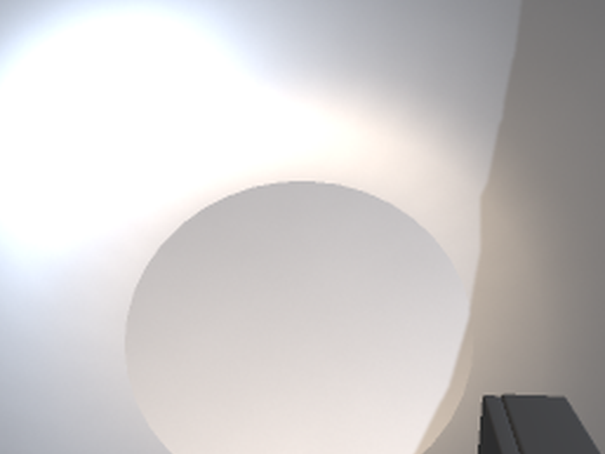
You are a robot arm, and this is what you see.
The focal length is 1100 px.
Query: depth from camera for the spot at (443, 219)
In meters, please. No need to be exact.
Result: 0.26 m
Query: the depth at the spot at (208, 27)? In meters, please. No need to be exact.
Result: 0.26 m
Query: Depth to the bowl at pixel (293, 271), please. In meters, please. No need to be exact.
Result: 0.25 m
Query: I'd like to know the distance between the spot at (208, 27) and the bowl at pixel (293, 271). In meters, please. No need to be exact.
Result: 0.06 m
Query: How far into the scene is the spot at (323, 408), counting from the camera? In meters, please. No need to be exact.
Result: 0.24 m
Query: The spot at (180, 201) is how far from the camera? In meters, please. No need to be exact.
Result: 0.26 m
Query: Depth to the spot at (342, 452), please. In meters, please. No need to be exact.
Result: 0.23 m
